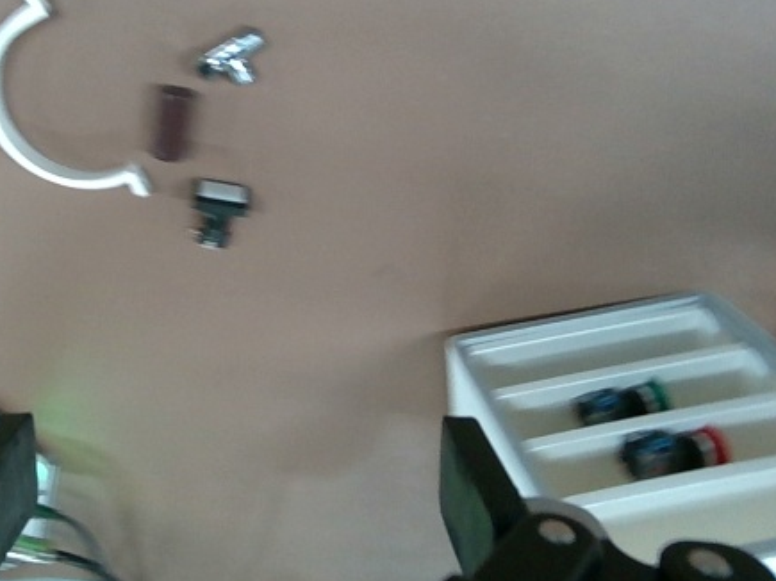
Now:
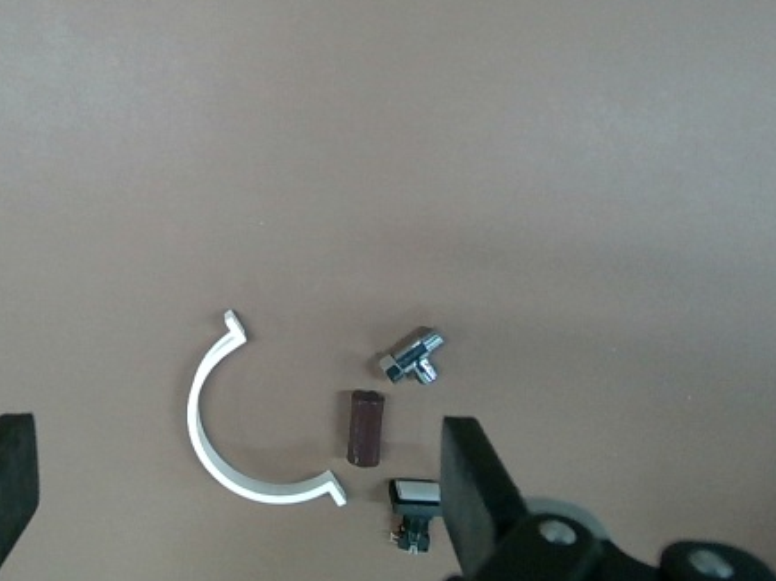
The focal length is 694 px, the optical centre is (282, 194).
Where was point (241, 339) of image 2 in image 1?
[43, 13]
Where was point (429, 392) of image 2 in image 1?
[242, 95]
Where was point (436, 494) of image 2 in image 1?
[236, 196]
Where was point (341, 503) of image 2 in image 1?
[142, 195]
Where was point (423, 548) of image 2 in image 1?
[223, 244]
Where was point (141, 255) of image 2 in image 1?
out of view
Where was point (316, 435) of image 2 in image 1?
[122, 126]
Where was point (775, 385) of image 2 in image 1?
[589, 136]
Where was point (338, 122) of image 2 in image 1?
out of view
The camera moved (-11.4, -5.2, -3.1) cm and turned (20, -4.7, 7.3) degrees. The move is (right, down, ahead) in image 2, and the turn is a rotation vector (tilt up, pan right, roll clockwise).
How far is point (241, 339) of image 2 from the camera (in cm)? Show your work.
Match in image 1: (43, 13)
Lens distortion: small
Corrected for the turn = (43, 13) rotated by (-20, 4.7, -7.3) degrees = (105, 287)
Disparity in x = 105 - 241 = -136 px
Pixels from centre = 105 - 282 = -177 px
Depth = (focal length * move right - pixels from centre * move ahead) / disparity = (694 * (-11.4) - (-177) * (-3.1)) / (-136) = (-7911.6 - 548.7) / (-136) = -8460.3 / (-136) = 62.2 cm
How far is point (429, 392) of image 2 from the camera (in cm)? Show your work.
Match in image 1: (242, 95)
Lens distortion: small
Corrected for the turn = (242, 95) rotated by (-20, 4.7, -7.3) degrees = (303, 342)
Disparity in x = 303 - 429 = -126 px
Pixels from centre = 303 - 282 = 21 px
Depth = (focal length * move right - pixels from centre * move ahead) / disparity = (694 * (-11.4) - 21 * (-3.1)) / (-126) = (-7911.6 - (-65.1)) / (-126) = -7846.5 / (-126) = 62.3 cm
